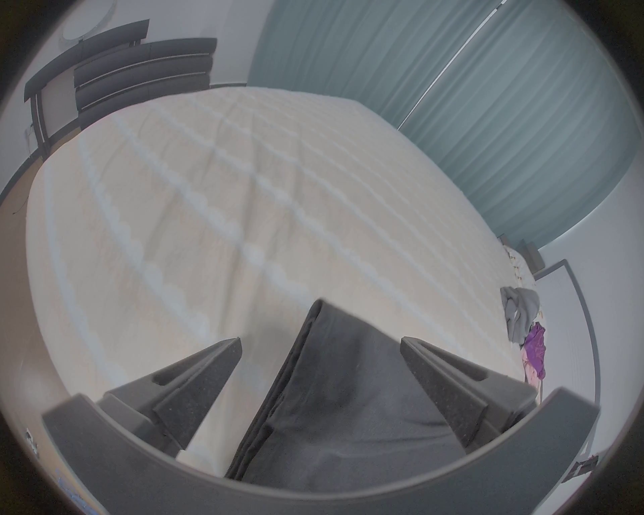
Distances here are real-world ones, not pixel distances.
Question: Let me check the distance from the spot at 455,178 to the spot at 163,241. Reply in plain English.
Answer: ~161.8 centimeters

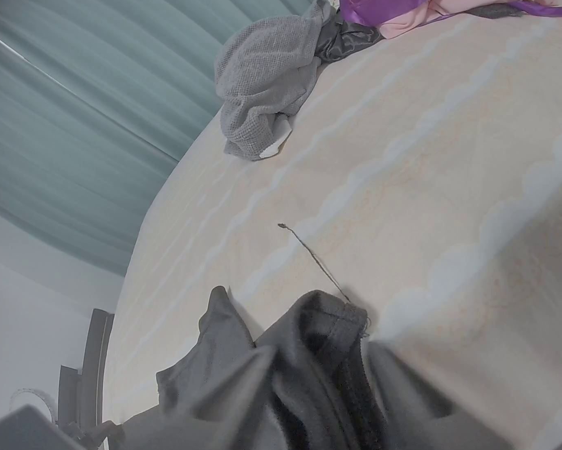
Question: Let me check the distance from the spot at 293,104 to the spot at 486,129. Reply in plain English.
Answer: ~22.8 centimeters

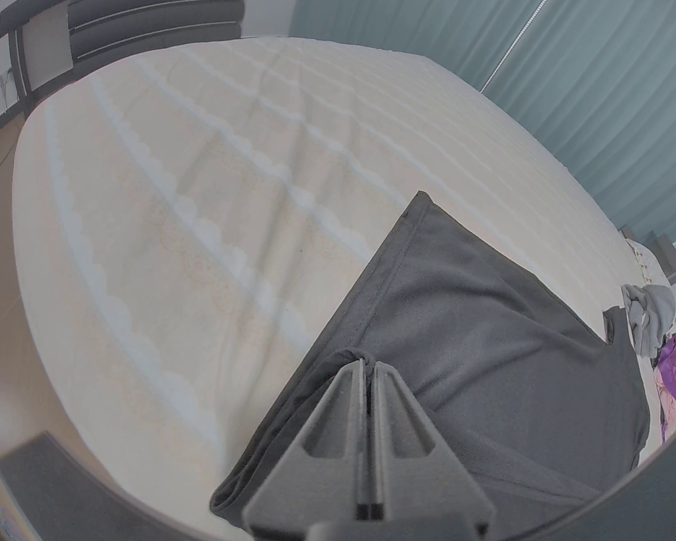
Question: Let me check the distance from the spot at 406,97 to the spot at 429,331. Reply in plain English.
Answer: ~44.6 centimeters

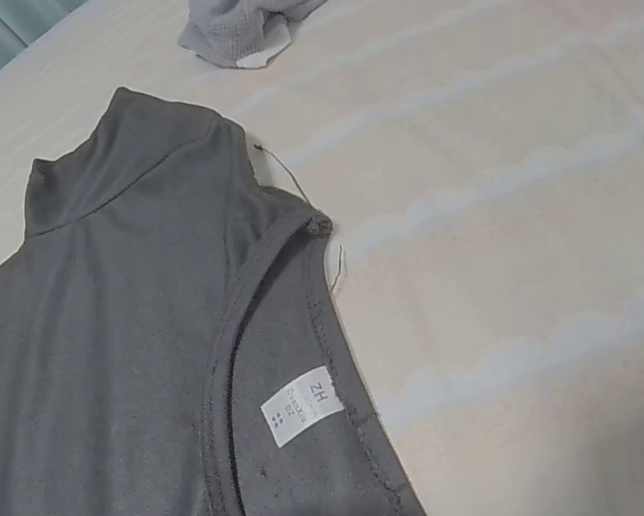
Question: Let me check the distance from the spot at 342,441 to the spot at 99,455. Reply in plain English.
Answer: ~11.7 centimeters

